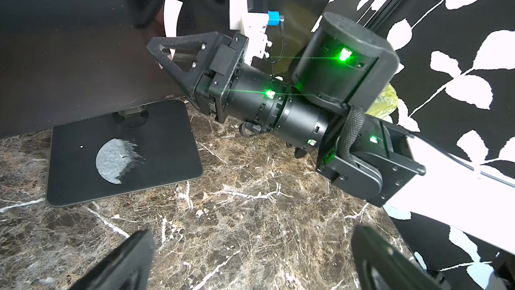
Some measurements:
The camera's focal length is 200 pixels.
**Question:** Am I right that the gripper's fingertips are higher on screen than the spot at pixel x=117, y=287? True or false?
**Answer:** True.

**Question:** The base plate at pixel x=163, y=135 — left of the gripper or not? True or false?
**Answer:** True.

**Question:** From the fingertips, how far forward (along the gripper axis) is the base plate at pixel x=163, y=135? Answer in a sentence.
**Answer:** The base plate at pixel x=163, y=135 lies ahead of the gripper tips, along the gripper axis, by 33.9 cm.

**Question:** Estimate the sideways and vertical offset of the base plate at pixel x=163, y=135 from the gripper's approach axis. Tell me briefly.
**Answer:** Move 19.4 cm left and 14.3 cm down.

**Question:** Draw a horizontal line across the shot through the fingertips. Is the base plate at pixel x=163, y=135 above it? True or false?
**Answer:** True.

